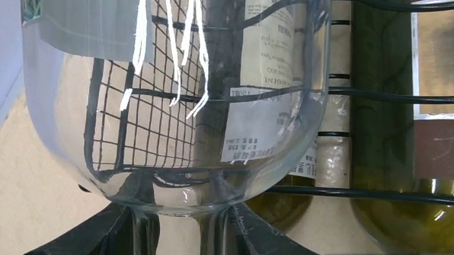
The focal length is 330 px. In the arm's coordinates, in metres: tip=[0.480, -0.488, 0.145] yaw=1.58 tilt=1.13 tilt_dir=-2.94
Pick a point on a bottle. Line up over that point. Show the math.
Bottle: at (431, 148)
Going straight down, the gripper lands at: (182, 189)
Gap right in the picture ≈ 0.106 m
Gap up in the picture ≈ 0.017 m
Picture right, in the arm's axes = (cos(yaw), sin(yaw)) = (cos(1.58), sin(1.58)) = (-0.009, 1.000)
Picture up, in the arm's axes = (-sin(yaw), cos(yaw)) = (-1.000, -0.009)
Move = gap right · picture right + gap up · picture up = 0.106 · (-0.009, 1.000) + 0.017 · (-1.000, -0.009) = (-0.018, 0.106) m
New position = tip + move = (0.480, -0.488) + (-0.018, 0.106) = (0.462, -0.382) m
Length of the move = √((-0.018)² + 0.106²) = 0.108 m
Already lined up (within 0.02 m)? 0.108 ≥ 0.02, so no
